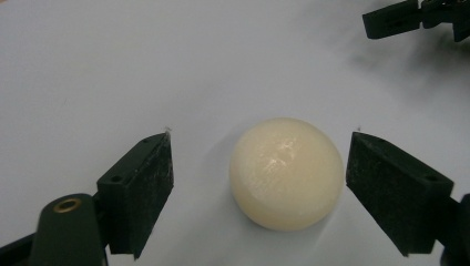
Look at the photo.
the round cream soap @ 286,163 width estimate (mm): 64
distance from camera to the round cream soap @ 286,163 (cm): 13.7
